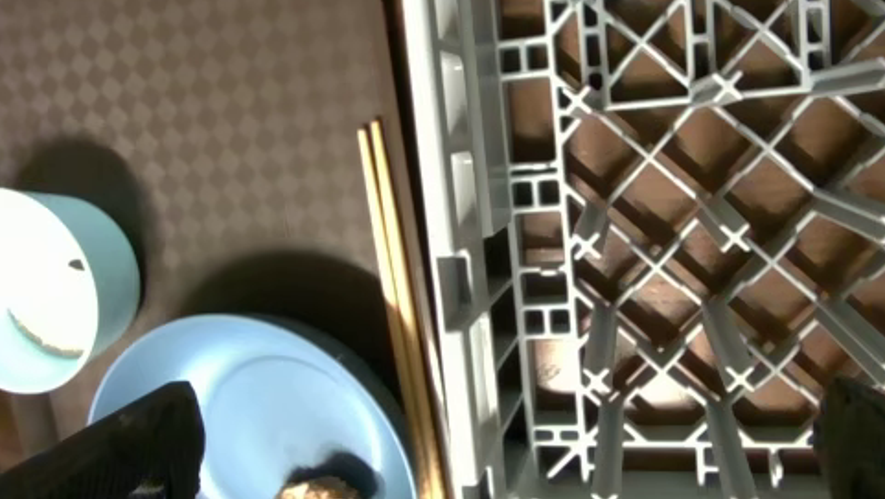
Is the left half of the image free of the small white bowl at (34, 262)? no
Pushing it toward the image centre, which direction does the small white bowl at (34, 262) go: left or right? right
